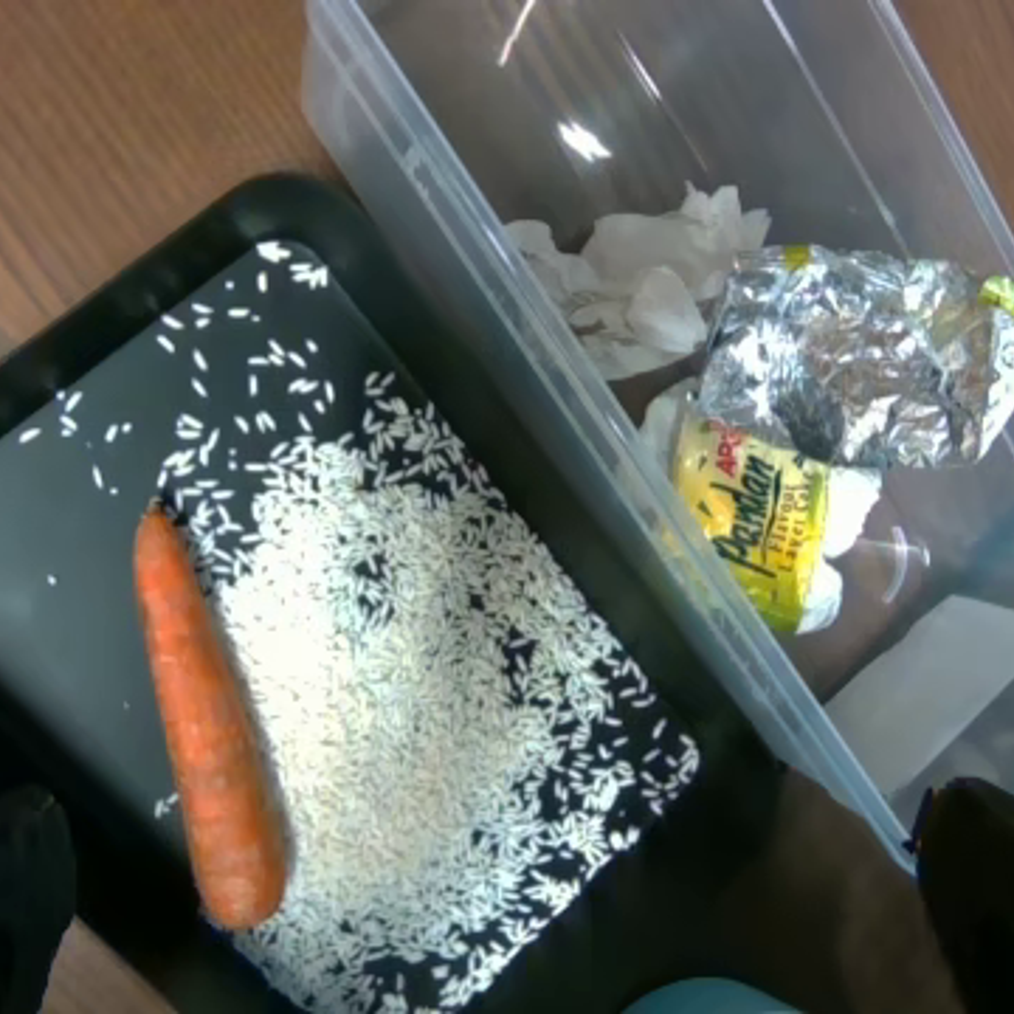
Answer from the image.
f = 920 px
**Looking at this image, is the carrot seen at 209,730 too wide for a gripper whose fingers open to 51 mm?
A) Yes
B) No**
B)

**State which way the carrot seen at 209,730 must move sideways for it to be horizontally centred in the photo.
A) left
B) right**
B)

